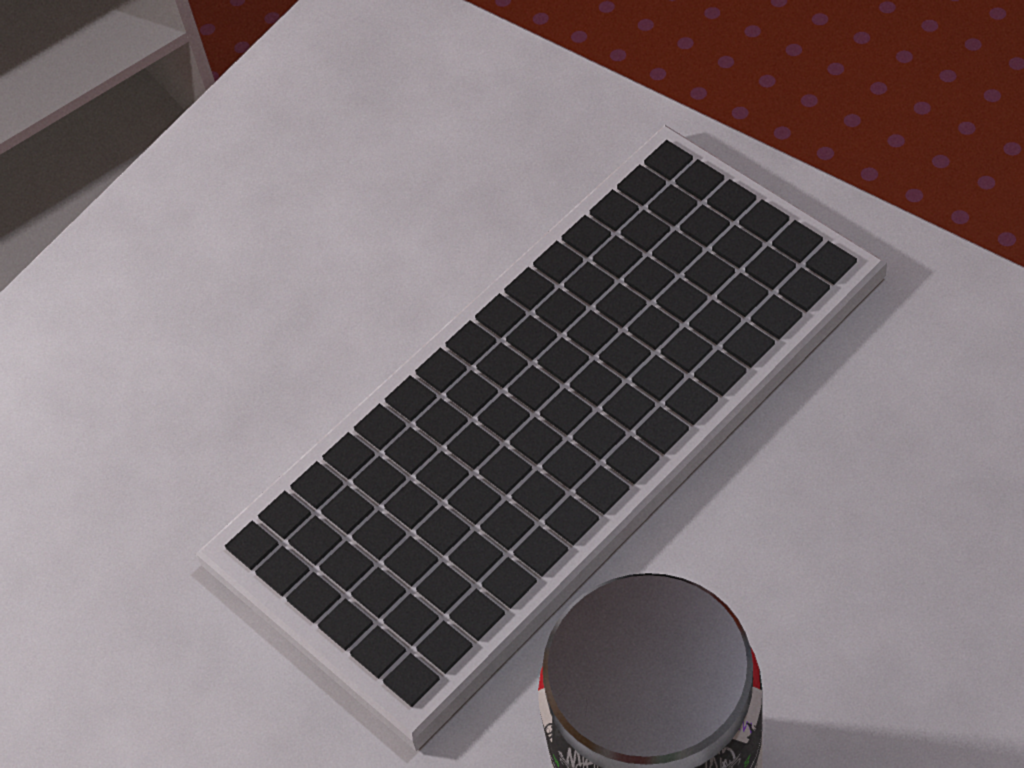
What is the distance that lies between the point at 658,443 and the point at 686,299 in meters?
0.07

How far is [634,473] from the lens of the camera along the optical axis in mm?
841

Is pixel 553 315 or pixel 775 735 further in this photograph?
pixel 553 315

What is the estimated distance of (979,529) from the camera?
0.83 m

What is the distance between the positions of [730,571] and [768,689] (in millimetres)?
55

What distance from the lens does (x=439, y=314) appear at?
0.92 m

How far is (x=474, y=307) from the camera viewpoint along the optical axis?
2.956ft

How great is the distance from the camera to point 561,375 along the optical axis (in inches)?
34.34

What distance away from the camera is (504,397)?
86.9 centimetres

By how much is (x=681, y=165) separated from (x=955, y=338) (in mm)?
149

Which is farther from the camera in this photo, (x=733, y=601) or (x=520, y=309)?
(x=520, y=309)

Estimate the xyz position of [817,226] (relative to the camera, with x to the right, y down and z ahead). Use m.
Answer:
(0.137, -0.071, 0.906)

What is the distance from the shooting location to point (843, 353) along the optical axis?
0.88 meters

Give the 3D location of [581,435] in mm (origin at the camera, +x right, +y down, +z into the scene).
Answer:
(29, 22, 854)

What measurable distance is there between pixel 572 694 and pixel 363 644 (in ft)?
0.51

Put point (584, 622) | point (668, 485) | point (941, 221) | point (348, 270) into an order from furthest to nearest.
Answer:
point (941, 221)
point (348, 270)
point (668, 485)
point (584, 622)

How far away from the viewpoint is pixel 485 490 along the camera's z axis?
0.84 metres
